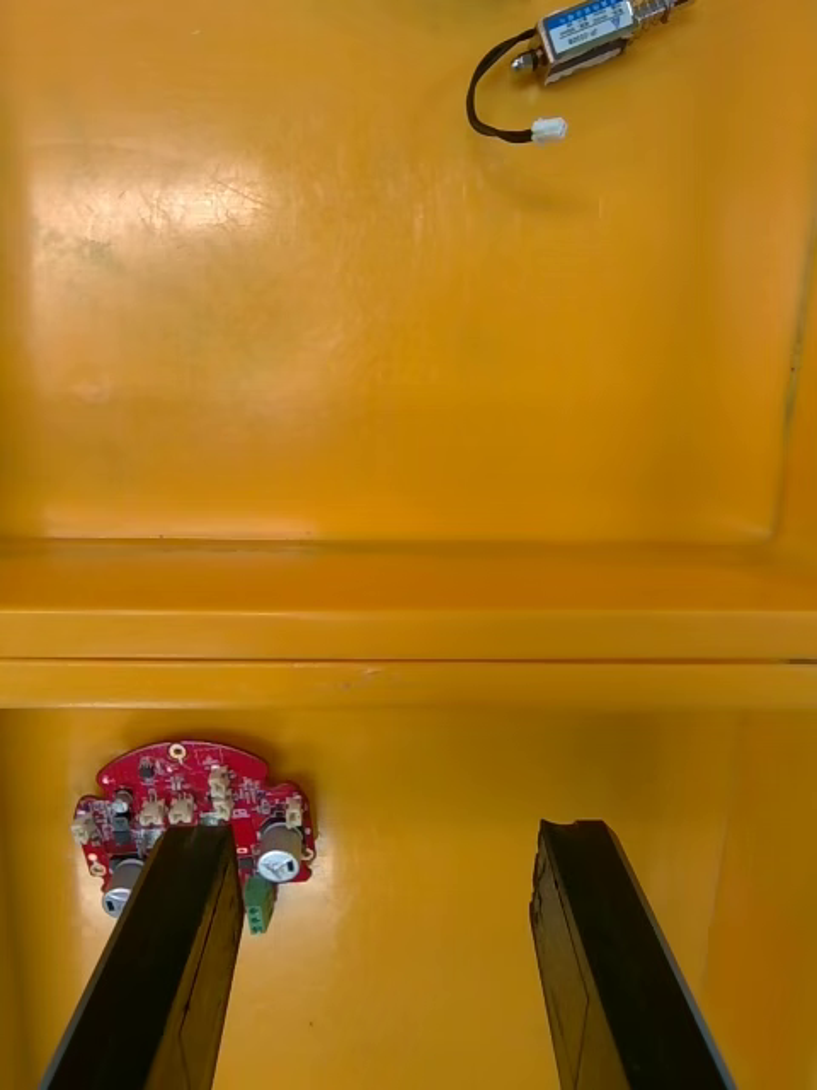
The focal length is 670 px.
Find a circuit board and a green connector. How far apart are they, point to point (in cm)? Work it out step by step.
Circuit board: at (137, 796), depth ≈ 25.4 cm
Green connector: at (259, 898), depth ≈ 26.5 cm
Difference in the image plane ≈ 6.4 cm
Depth difference = 26.5 - 25.4 = 1.1 cm
Total distance = √(difference in the image plane² + depth difference²) = √(6.4² + 1.1²) = 6.5 cm
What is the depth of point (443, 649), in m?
0.19
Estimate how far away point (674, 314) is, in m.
0.24
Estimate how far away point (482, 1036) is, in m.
0.30
